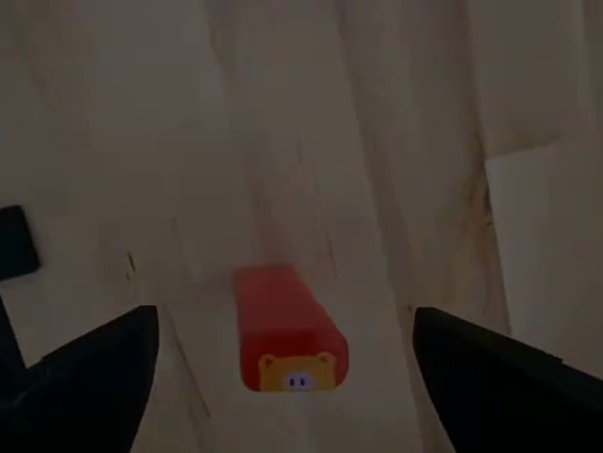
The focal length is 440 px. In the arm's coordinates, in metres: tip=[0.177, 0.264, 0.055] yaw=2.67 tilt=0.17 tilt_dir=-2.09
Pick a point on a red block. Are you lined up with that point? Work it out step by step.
Red block: at (283, 330)
Where the gripper would land: (290, 320)
Error right in the picture ≈ -0.002 m
Error up in the picture ≈ -0.001 m
Picture right, in the arm's axes = (cos(yaw), sin(yaw)) = (cos(2.67), sin(2.67)) = (-0.891, 0.454)
Picture up, in the arm's axes = (-sin(yaw), cos(yaw)) = (-0.454, -0.891)
Move = error right × picture right + error up × picture up = -0.002 × (-0.891, 0.454) + (-0.001) × (-0.454, -0.891) = (0.002, 0.000) m
Target = tip + move = (0.177, 0.264) + (0.002, 0.000) = (0.179, 0.264) m
Distance to move = √(0.002² + 0.000²) = 0.002 m
Lined up (within 0.02 m)? 0.002 < 0.02, so yes
